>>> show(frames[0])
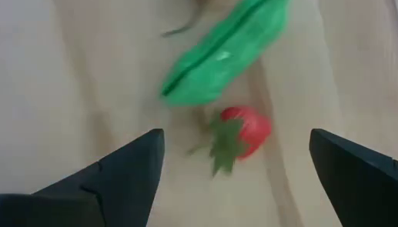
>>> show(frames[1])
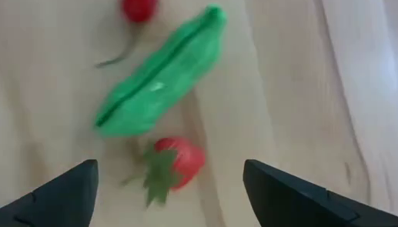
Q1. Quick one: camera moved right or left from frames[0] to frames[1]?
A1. right

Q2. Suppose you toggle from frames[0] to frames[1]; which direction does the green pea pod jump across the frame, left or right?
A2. left

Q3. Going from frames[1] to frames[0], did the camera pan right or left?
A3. left

